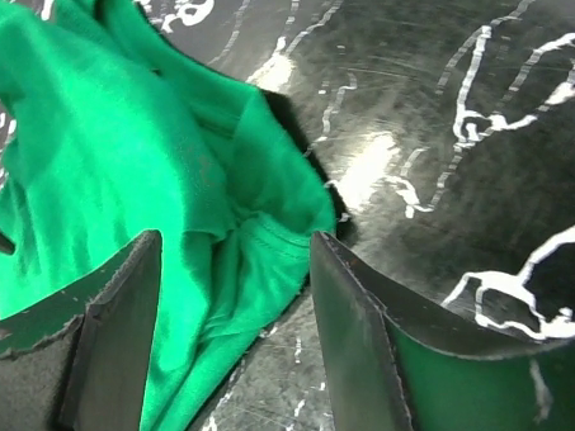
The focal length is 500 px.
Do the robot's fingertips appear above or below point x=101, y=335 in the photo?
Above
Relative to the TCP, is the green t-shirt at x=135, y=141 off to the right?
No
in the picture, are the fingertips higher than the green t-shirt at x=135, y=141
No
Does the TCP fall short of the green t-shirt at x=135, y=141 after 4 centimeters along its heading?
Yes
